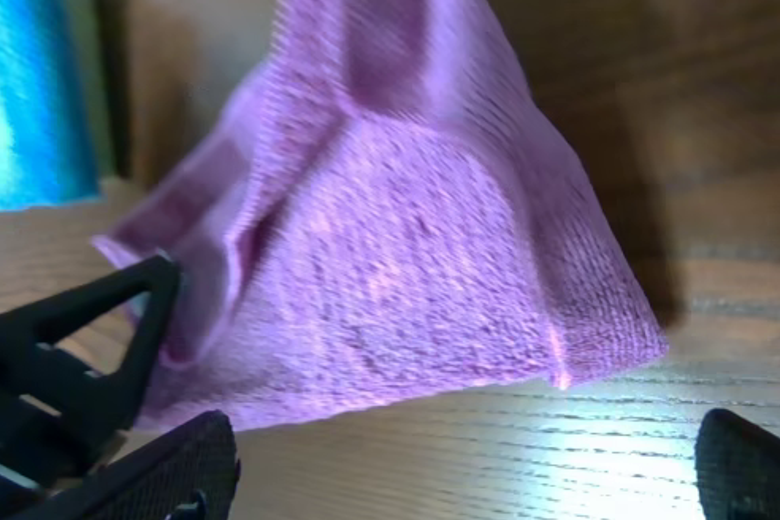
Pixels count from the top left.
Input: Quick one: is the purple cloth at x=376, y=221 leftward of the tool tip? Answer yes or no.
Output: Yes.
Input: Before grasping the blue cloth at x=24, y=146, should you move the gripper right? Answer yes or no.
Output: No.
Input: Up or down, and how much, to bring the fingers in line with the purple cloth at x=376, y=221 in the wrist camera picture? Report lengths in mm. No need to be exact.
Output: Up 7 mm.
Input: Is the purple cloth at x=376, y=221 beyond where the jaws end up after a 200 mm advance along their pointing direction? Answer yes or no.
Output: No.
